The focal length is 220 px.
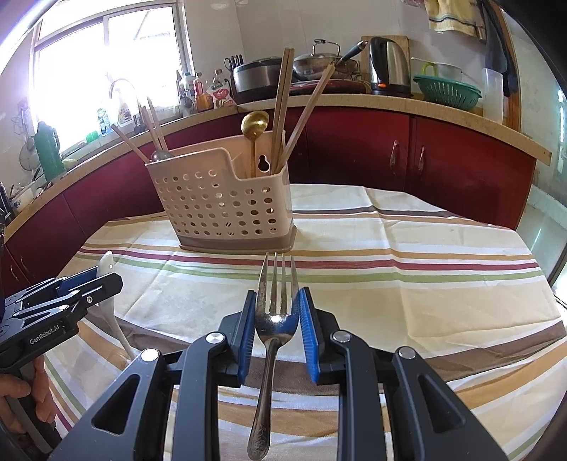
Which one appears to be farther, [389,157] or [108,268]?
[389,157]

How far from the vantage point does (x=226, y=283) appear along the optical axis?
0.259 metres

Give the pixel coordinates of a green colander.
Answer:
(446,92)

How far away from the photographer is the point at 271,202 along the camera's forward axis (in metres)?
0.248

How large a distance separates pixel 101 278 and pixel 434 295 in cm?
32.9

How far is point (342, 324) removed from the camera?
0.193m

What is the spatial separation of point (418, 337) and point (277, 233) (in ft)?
0.668

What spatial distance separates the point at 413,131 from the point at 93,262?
2.707 feet

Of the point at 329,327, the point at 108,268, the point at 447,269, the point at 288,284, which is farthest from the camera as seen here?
the point at 447,269

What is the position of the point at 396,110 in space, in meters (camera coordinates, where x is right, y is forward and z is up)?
(0.307, 0.418, 0.341)

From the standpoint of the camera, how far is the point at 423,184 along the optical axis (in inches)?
19.17

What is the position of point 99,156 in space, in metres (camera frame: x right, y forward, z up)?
(-0.591, 0.498, 0.289)

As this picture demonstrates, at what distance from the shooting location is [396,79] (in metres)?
0.476

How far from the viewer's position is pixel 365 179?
61.6 centimetres

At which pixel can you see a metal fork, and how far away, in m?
[274, 319], 0.110 m

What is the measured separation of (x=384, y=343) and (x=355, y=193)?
32.8 centimetres

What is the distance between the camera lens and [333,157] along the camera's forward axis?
2.168 ft

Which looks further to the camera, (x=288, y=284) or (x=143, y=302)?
(x=143, y=302)

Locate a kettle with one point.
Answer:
(388,67)

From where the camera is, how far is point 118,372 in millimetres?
163
